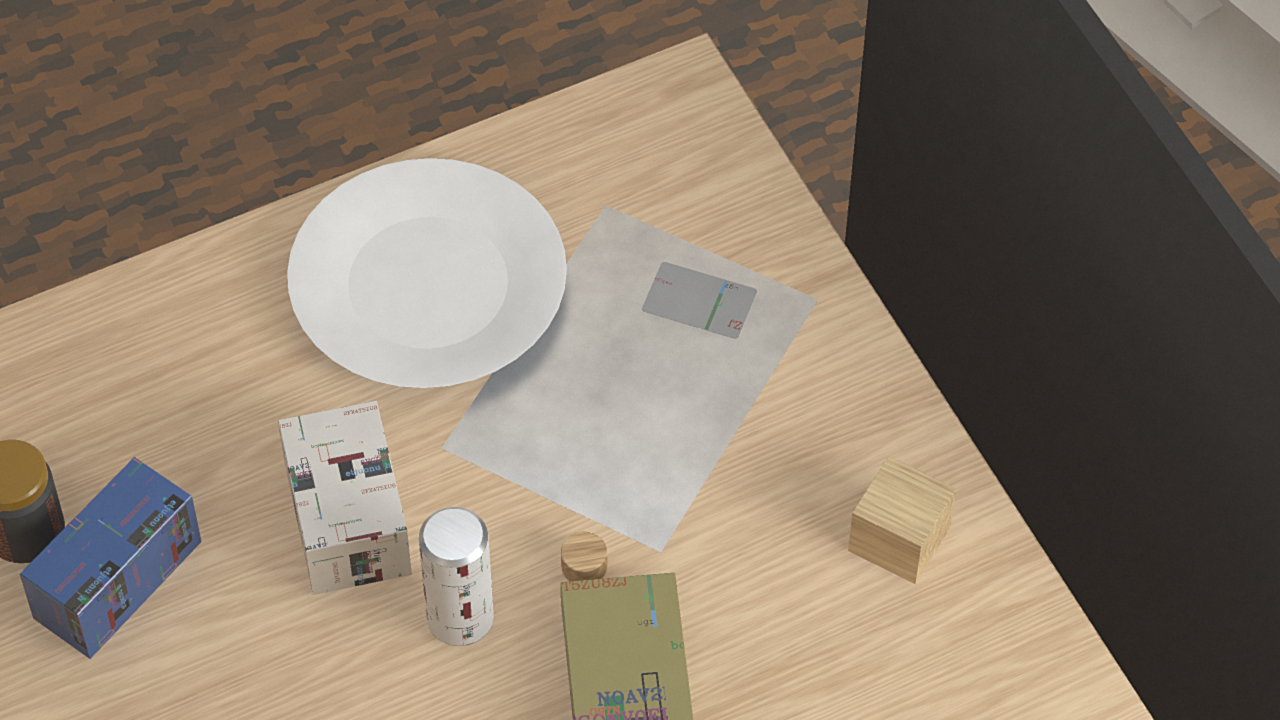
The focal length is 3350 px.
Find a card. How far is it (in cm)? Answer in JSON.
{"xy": [699, 300], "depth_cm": 282.7}
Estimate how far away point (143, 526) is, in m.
2.620
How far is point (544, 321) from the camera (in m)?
2.792
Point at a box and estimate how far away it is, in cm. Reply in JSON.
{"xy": [111, 557], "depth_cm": 260.5}
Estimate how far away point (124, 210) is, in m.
3.621
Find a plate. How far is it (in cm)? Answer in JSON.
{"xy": [427, 273], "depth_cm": 283.7}
